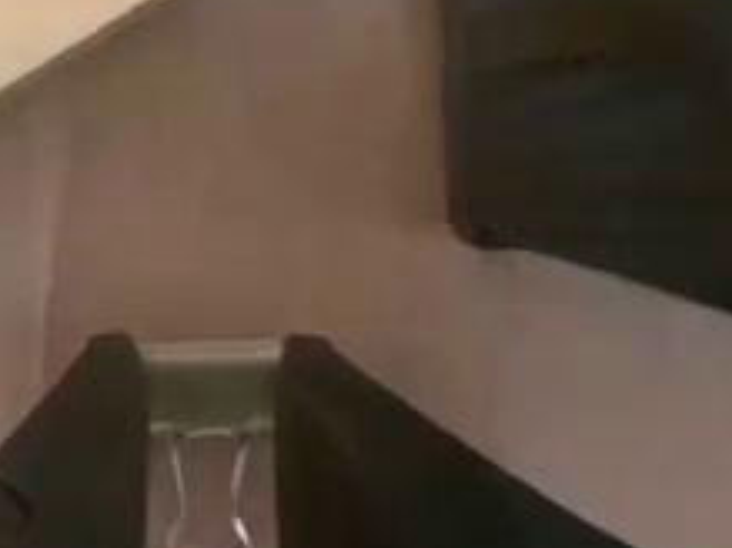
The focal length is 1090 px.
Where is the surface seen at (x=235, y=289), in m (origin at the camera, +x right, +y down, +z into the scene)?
(-0.014, 0.002, 0.113)

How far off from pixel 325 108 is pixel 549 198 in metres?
0.028

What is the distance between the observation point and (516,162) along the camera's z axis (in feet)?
0.326

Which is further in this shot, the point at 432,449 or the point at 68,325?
the point at 68,325

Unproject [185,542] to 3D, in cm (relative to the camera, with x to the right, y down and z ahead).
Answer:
(-1.9, 2.8, 11.5)

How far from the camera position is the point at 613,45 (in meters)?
0.080

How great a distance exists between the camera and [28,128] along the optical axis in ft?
0.349

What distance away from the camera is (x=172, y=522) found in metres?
0.114

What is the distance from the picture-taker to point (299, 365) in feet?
0.325

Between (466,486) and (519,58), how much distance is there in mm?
38

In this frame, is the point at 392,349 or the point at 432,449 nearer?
the point at 432,449

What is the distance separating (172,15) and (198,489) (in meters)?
0.049

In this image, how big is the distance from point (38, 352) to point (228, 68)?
0.116 ft

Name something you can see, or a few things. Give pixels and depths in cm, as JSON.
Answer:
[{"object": "small binder clip", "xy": [202, 482], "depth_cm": 11.4}]

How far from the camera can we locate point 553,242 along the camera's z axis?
95 millimetres

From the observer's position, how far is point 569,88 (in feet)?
0.287

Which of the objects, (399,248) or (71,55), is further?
(399,248)

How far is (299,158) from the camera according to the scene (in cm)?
11.3
